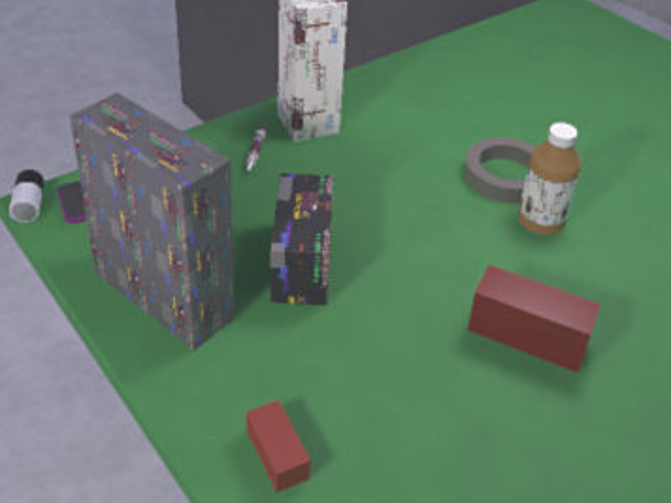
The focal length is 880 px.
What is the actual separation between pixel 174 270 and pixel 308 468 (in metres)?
0.223

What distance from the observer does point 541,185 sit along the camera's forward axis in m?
1.027

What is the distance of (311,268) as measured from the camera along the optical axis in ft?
3.052

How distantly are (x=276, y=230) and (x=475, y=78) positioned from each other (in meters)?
0.538

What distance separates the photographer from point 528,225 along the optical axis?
1.073 meters

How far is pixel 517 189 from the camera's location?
1096 millimetres

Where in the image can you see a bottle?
(551, 181)

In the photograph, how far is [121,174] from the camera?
2.717 ft

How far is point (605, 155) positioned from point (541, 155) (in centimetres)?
22.4

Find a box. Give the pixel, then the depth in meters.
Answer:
(311, 59), 1.104 meters

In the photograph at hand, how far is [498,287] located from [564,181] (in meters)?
0.179

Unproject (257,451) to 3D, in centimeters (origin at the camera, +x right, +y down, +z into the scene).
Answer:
(-7.2, 18.1, 83.0)

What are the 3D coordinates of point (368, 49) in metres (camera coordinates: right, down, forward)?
(0.069, -0.421, 1.795)

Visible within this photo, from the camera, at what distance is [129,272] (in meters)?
0.925

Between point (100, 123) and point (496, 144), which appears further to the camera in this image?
point (496, 144)

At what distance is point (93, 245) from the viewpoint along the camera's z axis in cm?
95.3

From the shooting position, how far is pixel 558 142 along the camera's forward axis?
99.6cm
